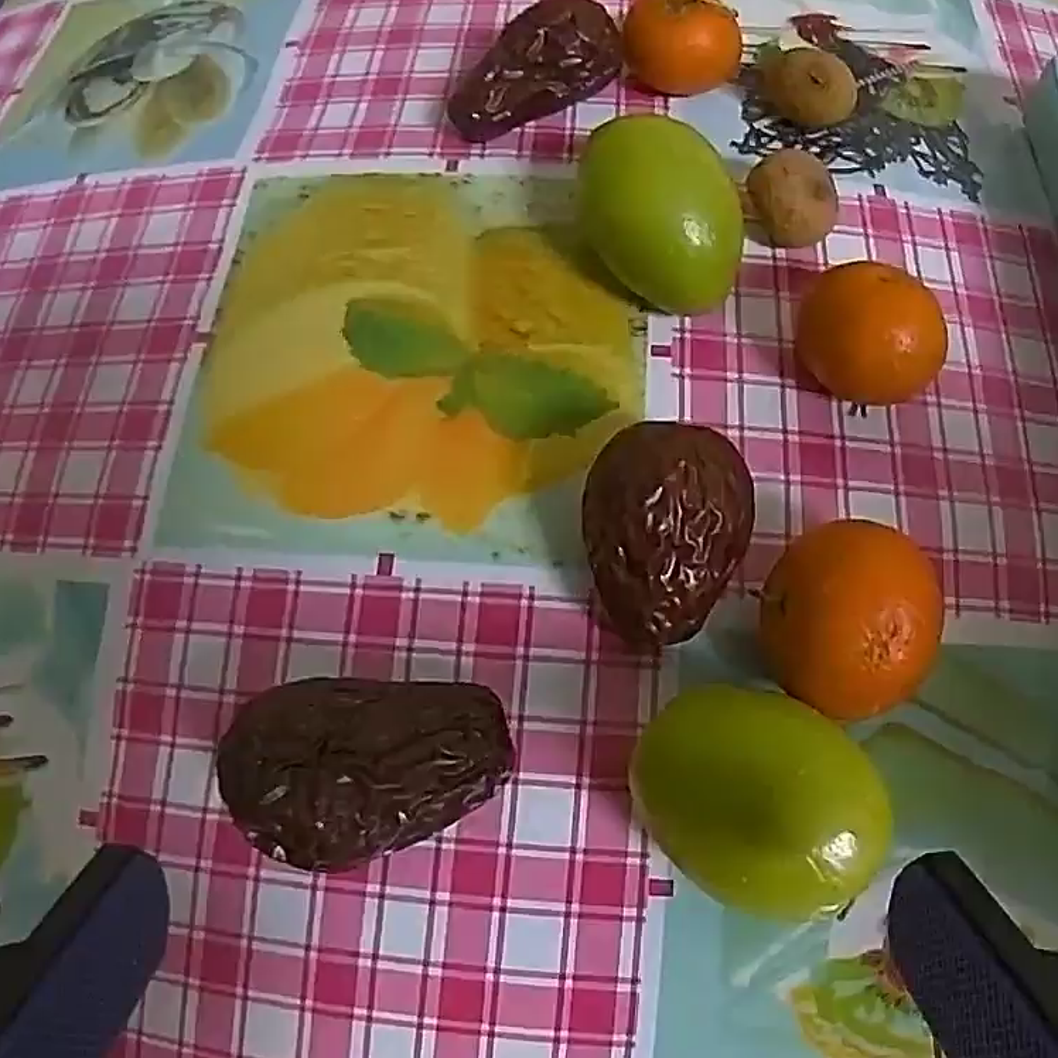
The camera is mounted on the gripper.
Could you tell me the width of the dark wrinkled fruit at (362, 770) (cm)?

3.5

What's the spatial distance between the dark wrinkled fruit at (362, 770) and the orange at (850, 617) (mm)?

92

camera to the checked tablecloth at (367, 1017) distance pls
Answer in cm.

16.0

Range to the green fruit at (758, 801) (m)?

0.139

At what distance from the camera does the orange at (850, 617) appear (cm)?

15.0

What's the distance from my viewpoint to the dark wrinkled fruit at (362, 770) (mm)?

150

